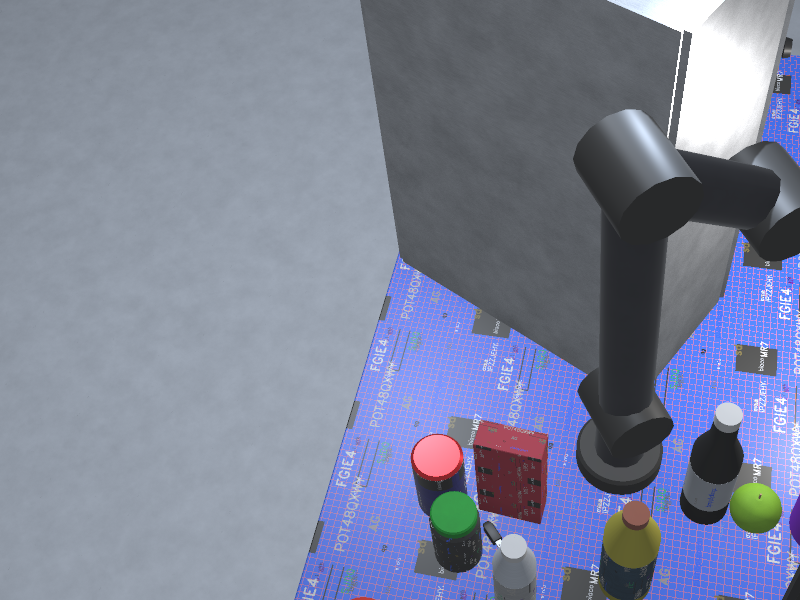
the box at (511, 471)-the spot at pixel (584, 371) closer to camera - the box at (511, 471)
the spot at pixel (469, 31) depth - 1.20 meters
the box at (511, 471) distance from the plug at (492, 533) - 0.13 meters
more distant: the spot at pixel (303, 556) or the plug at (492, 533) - the spot at pixel (303, 556)
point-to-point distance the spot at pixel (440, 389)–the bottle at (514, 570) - 0.36 meters
